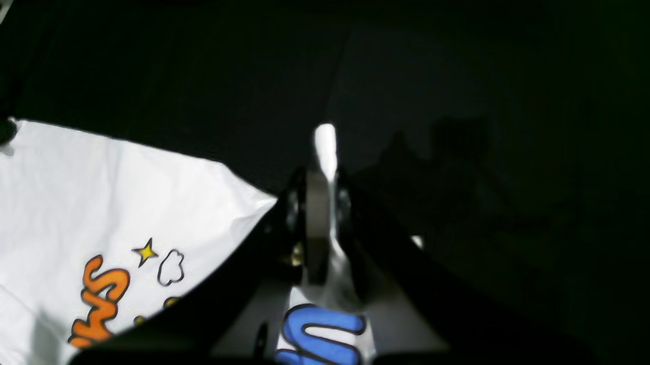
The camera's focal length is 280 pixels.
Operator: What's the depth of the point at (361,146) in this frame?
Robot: 27.1 cm.
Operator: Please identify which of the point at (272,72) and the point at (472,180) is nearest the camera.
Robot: The point at (472,180).
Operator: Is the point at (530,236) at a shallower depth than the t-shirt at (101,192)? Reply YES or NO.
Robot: YES.
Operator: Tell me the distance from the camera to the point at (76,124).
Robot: 31.9 cm.
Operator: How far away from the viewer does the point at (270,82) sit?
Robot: 29.7 cm.
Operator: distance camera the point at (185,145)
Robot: 29.4 cm.
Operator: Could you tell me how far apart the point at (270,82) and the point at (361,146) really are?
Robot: 12.0 cm.
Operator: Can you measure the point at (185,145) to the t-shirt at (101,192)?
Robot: 10.6 cm.
